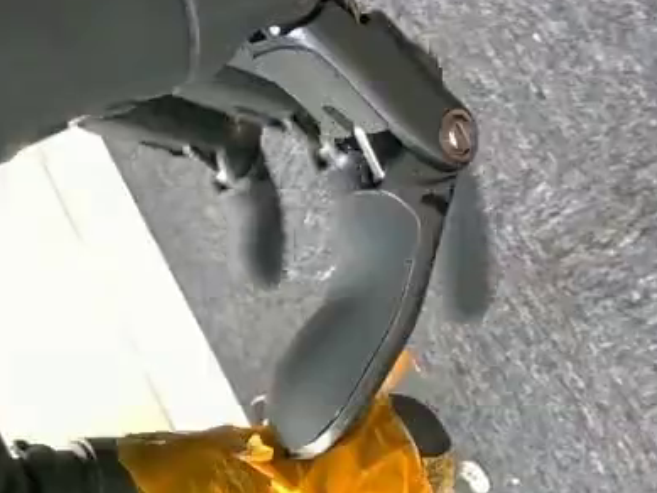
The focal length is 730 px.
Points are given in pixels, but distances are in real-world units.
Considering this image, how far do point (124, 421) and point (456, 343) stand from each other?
29.48 inches

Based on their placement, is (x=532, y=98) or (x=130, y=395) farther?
(x=130, y=395)

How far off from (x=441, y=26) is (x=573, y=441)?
50.3 centimetres

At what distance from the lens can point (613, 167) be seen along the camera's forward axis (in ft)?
2.194

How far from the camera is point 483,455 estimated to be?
3.139 feet

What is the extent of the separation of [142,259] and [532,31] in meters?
1.019

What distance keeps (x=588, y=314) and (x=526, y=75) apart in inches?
10.38

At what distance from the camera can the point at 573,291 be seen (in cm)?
75.5

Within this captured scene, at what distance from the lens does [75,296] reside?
141.9cm

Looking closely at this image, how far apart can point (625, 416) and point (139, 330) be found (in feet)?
3.242

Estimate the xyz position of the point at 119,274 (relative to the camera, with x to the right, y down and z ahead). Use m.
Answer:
(-0.396, 0.054, 1.474)

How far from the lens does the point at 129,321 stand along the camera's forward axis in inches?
57.54

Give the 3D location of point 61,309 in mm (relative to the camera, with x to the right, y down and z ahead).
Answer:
(-474, 115, 1396)

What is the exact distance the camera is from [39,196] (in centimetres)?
143.3

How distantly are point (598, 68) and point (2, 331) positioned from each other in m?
1.090

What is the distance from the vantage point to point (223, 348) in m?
1.453

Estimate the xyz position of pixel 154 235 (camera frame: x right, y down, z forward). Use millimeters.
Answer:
(-339, -22, 1515)

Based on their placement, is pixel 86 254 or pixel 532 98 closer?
pixel 532 98

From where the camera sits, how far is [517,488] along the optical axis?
93.0 cm

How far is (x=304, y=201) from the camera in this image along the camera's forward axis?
1110mm
